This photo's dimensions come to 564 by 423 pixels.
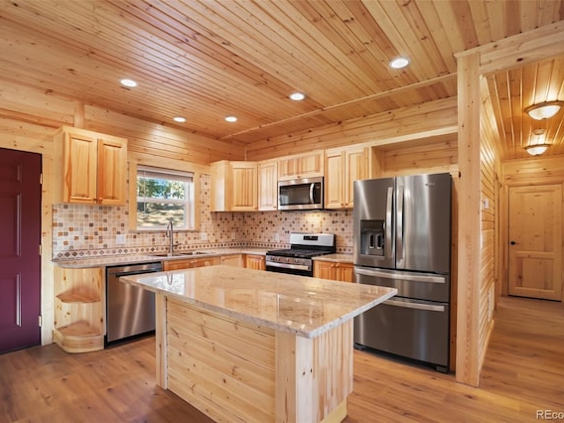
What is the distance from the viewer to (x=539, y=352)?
3.28m

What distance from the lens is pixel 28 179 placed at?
3.35 metres

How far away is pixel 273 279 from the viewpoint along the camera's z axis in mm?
2352

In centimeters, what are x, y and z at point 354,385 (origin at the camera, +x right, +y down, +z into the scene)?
(59, 142, 260)

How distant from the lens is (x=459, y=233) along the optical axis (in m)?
2.69

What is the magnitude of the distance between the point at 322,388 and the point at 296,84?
273cm

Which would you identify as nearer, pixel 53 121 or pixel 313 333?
pixel 313 333

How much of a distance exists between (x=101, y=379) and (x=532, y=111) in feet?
16.2

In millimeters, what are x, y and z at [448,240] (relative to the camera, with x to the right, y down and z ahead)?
(1460, 258, 2810)

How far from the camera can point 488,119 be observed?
3.18 meters

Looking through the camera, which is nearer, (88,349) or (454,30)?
(454,30)

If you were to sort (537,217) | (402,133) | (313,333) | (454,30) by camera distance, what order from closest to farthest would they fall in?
(313,333)
(454,30)
(402,133)
(537,217)

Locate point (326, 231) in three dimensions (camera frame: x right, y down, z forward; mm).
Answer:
(622, 288, 4518)

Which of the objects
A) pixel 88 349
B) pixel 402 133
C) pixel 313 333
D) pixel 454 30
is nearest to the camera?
pixel 313 333

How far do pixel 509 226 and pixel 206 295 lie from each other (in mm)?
6364

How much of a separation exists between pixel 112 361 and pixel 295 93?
327 centimetres

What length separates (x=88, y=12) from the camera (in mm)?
2166

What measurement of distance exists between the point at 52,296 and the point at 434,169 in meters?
4.48

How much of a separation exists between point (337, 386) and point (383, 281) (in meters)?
1.39

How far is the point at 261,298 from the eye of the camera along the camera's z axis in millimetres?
1784

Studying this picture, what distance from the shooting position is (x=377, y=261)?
3179mm

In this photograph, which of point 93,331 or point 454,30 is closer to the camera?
point 454,30

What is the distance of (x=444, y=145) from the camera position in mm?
3585
